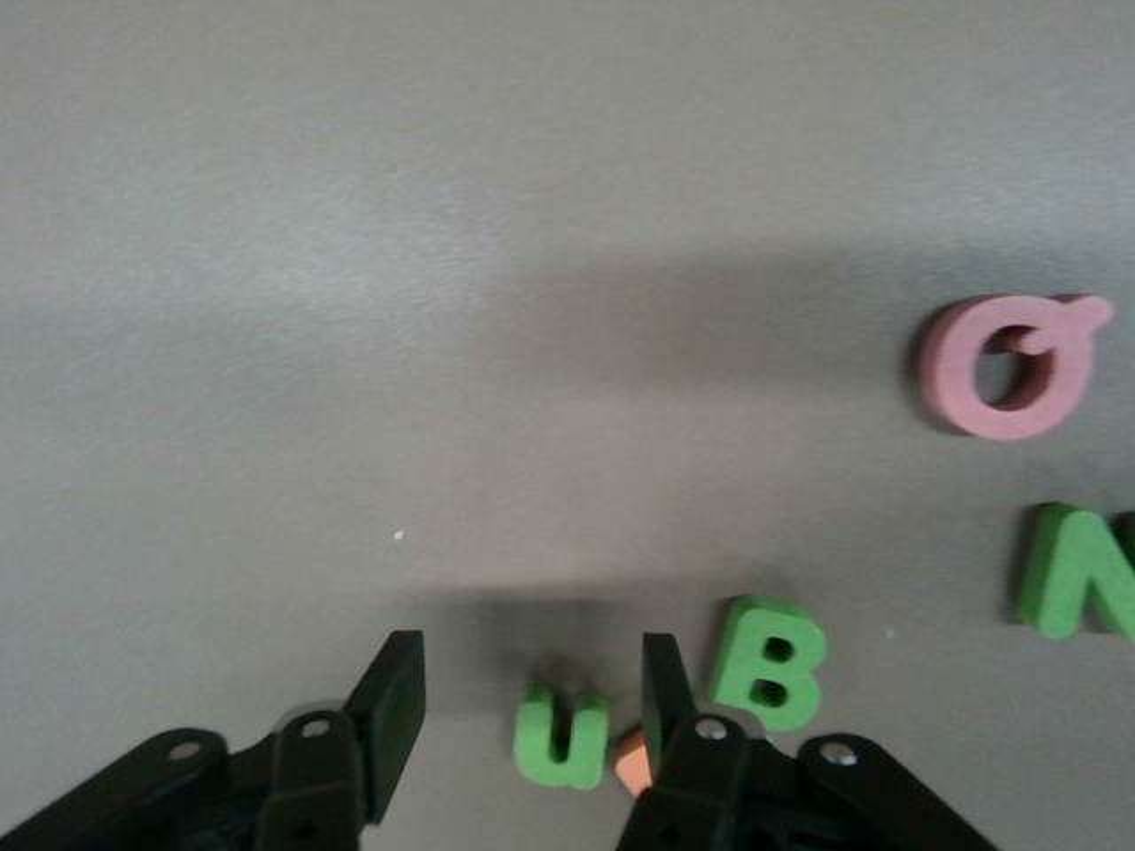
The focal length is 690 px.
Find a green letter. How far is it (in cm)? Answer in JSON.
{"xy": [774, 646], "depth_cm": 17.2}
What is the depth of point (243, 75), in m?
0.157
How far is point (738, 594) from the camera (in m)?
0.173
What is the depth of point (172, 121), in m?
0.160
